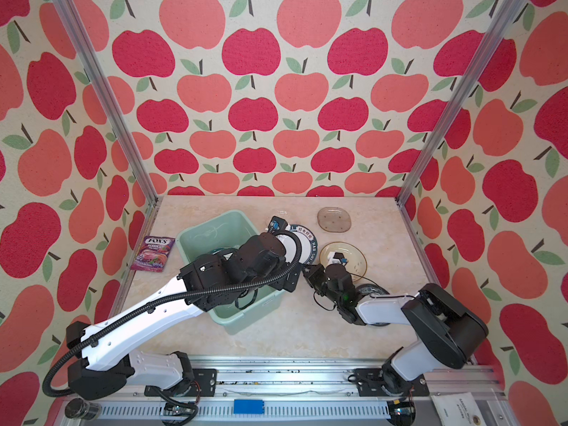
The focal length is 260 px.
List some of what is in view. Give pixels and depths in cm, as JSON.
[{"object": "smoky brown glass plate", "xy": [331, 219], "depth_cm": 115.7}, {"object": "black cylindrical knob", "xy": [76, 407], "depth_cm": 63.4}, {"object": "white paper sheet", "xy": [454, 409], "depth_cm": 70.0}, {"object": "purple candy bag", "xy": [152, 254], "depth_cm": 100.3}]
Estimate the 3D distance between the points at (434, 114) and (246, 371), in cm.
110.2
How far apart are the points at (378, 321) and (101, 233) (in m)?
0.901
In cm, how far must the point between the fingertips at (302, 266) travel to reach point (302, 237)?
10.6
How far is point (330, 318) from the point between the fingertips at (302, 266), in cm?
19.5
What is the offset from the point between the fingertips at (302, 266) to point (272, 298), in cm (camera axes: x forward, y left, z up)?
-18.9, 11.1, -5.8
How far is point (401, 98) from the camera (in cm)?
92.3
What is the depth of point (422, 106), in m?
0.940
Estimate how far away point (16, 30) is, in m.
0.578
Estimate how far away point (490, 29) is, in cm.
75.3
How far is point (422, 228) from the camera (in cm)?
112.9
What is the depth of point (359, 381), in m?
0.751
